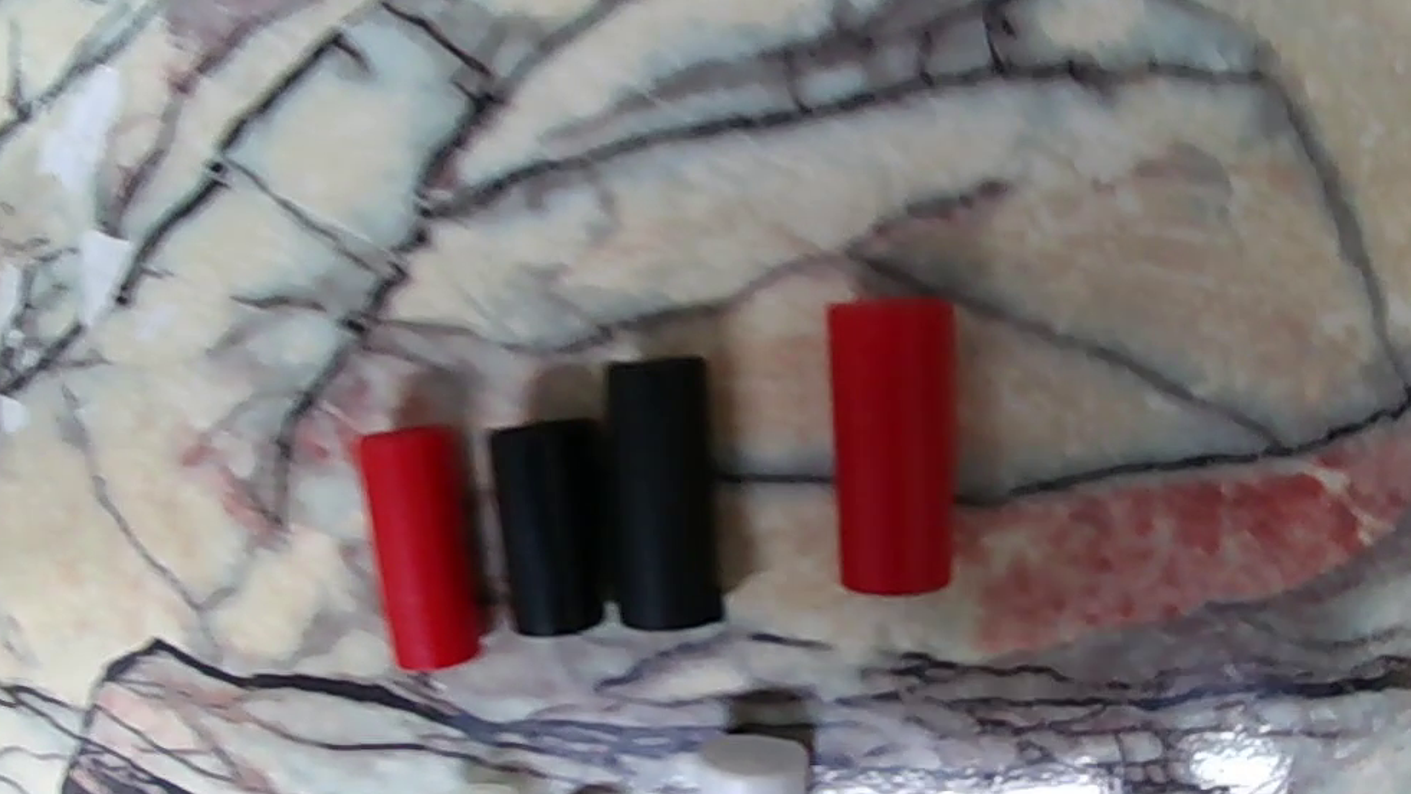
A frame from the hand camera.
### If the red cap at x=888, y=347 should be pushed away from the black cap at x=652, y=403, do the fingers go on its right or left side in the camera image?
left

### To drag a cursor across this photo from the black cap at x=652, y=403 to the red cap at x=888, y=347, which way would you move the mouse, left or right?
right

### A scanner reads this picture one horizontal line at a time, beginning with the bottom line. Which of the black cap at x=652, y=403 or the white cap at x=754, y=781 does it reach first?
the white cap

